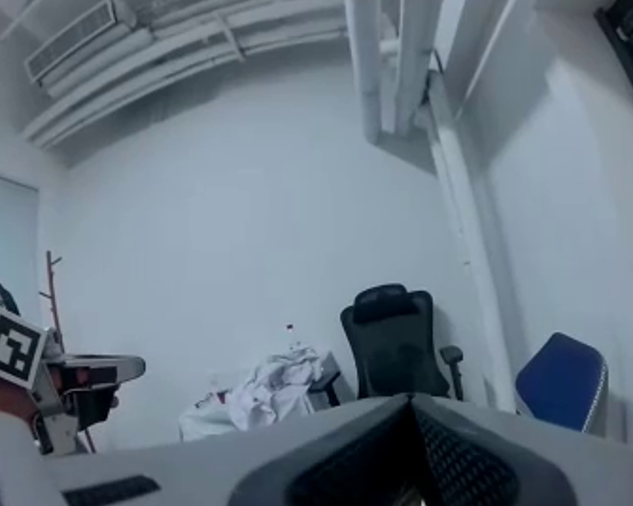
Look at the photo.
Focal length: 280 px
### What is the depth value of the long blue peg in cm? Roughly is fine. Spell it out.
Not in frame

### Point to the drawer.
No drawer visible

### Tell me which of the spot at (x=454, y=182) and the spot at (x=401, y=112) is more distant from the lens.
The spot at (x=401, y=112)

